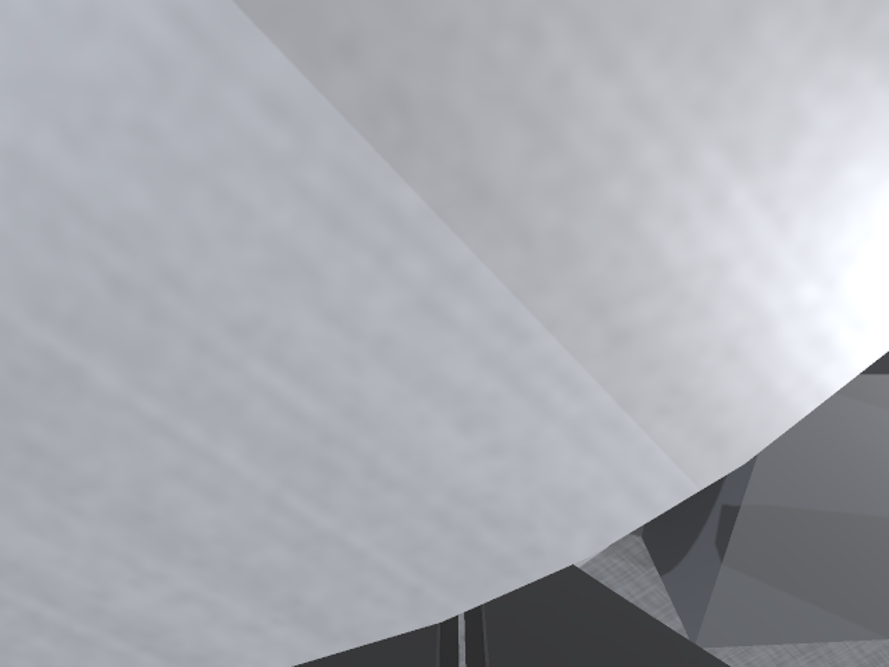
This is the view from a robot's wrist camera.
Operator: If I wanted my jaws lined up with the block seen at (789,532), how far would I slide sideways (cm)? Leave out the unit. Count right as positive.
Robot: 6.9
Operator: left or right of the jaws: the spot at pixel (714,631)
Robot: right
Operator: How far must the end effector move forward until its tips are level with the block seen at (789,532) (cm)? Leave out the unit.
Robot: 3.1
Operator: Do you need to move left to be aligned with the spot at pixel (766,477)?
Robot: no
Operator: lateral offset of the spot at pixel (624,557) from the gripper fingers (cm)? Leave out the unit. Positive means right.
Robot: 4.9
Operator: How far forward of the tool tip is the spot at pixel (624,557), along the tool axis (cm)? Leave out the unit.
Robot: 7.0
